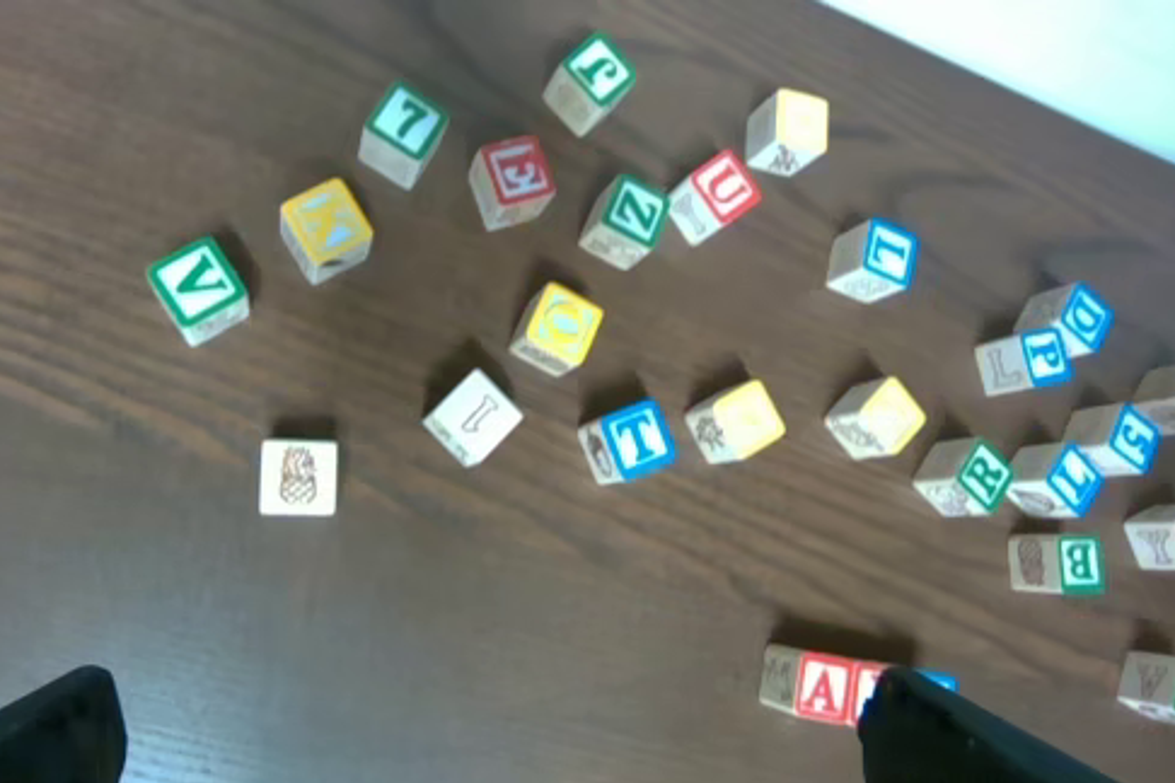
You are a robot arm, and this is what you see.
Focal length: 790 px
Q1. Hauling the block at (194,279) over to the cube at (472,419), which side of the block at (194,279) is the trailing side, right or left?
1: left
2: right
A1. 1

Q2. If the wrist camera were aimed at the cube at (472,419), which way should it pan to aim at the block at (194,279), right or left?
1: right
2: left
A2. 2

